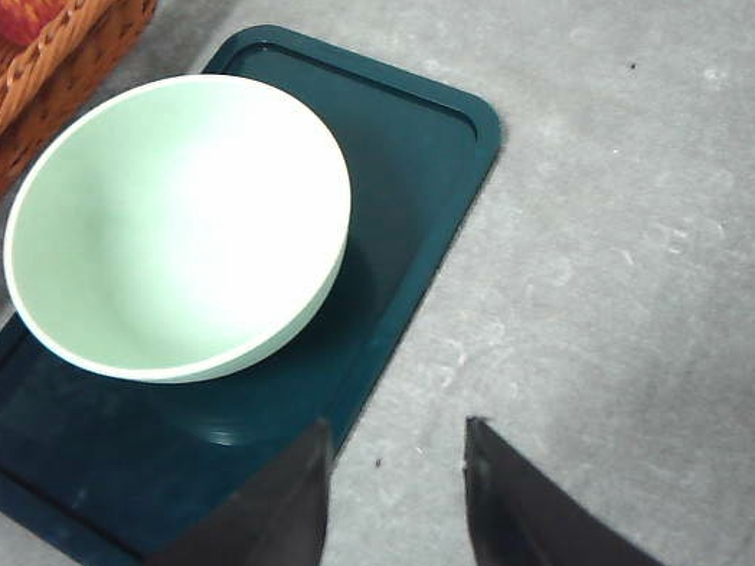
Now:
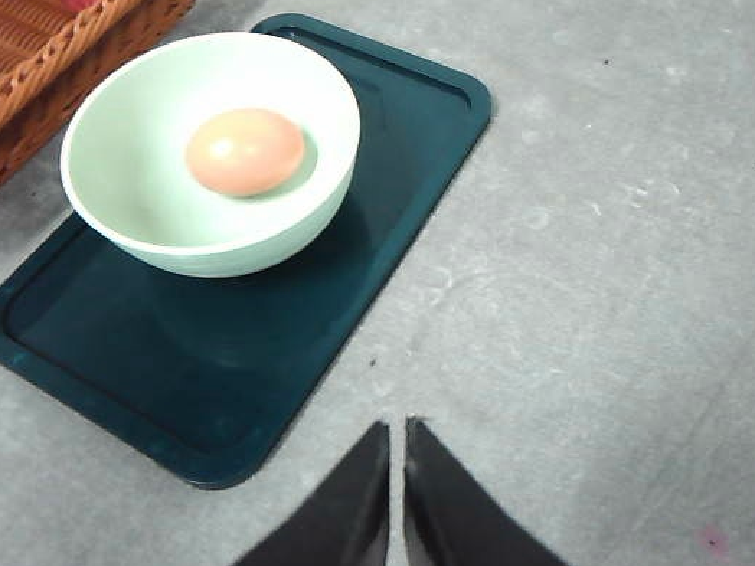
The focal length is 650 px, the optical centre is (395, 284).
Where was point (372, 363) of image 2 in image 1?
[377, 464]
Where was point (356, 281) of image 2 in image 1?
[355, 363]
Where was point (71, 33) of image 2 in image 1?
[5, 88]
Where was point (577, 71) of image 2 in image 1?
[599, 79]
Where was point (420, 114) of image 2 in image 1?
[418, 146]
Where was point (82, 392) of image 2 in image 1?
[54, 519]
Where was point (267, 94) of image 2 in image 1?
[239, 143]
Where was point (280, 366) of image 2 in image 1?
hidden
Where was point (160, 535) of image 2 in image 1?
out of view
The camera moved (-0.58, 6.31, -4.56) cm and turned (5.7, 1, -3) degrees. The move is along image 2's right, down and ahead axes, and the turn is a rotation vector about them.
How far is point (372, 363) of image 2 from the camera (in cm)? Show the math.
Same point in image 1: (377, 464)
Lens distortion: small
Without the rotation = (377, 464) rotated by (-5.7, -1, 3) degrees = (353, 534)
Parallax in y = 534 - 363 = 171 px
Pixels from centre = 534 - 284 = 250 px
Depth = (focal length * move down - pixels from centre * move ahead) / parallax = (650 * 6.31 - 250 * (-4.56)) / 171 = (4101.5 - (-1140)) / 171 = 5241.5 / 171 = 30.7 cm
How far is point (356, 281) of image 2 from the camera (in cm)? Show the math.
Same point in image 1: (355, 363)
Lens distortion: small
Without the rotation = (355, 363) rotated by (-5.7, -1, 3) degrees = (337, 427)
Parallax in y = 427 - 281 = 146 px
Pixels from centre = 427 - 284 = 143 px
Depth = (focal length * move down - pixels from centre * move ahead) / parallax = (650 * 6.31 - 143 * (-4.56)) / 146 = (4101.5 - (-652.08)) / 146 = 4753.58 / 146 = 32.6 cm
